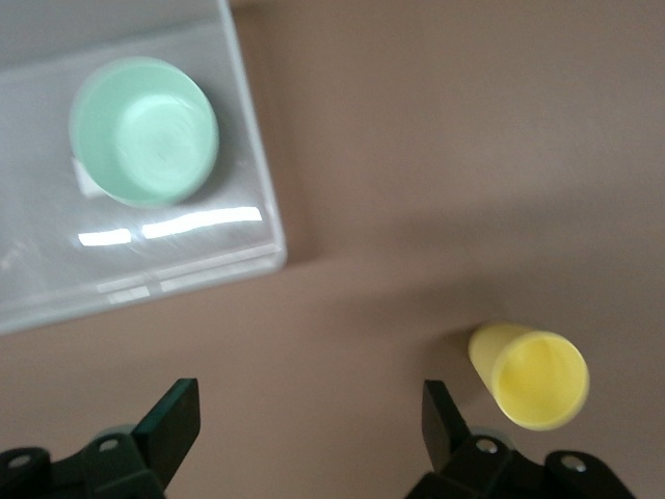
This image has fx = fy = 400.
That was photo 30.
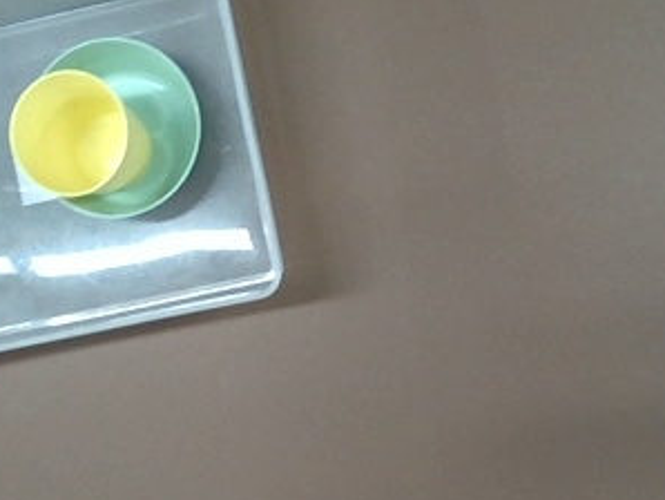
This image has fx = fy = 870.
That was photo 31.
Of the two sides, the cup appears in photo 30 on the right.
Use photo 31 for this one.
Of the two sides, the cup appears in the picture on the left.
